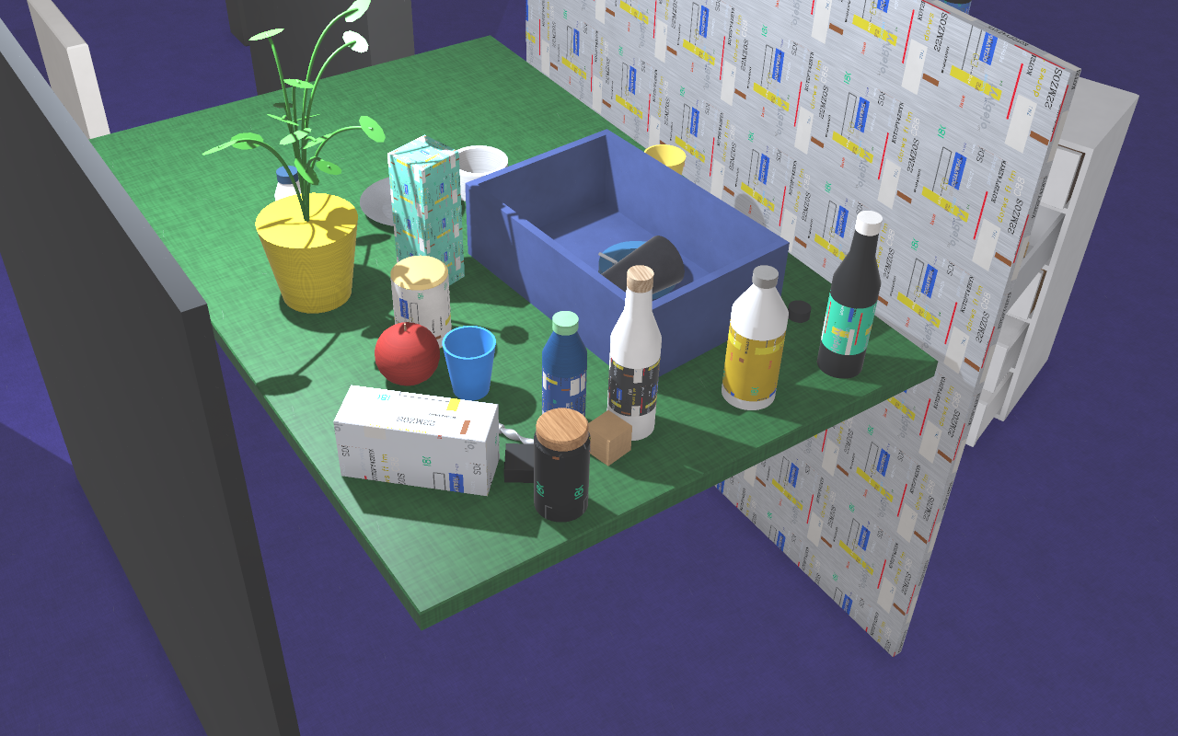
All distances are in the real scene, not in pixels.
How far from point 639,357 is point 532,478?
190 mm

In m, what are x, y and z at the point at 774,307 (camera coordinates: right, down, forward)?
(0.222, -0.072, 1.466)

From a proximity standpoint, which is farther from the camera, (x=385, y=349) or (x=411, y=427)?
(x=385, y=349)

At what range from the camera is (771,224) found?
1.983 m

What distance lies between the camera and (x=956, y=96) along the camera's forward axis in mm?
1569

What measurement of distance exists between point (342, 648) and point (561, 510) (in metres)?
0.888

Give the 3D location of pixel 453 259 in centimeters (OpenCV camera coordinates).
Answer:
(-19.0, -15.2, 171.8)

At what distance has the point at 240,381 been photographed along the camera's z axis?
2.630 meters

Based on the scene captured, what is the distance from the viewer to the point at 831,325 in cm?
156.5

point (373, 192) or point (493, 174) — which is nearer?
point (493, 174)

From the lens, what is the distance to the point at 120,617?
2141 mm

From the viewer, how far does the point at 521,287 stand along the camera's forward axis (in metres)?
1.715

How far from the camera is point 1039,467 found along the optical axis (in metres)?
2.494

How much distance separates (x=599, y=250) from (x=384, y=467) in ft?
1.793

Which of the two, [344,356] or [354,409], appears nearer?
[354,409]

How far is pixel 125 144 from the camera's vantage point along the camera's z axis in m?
2.012

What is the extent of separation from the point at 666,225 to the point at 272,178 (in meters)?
0.637
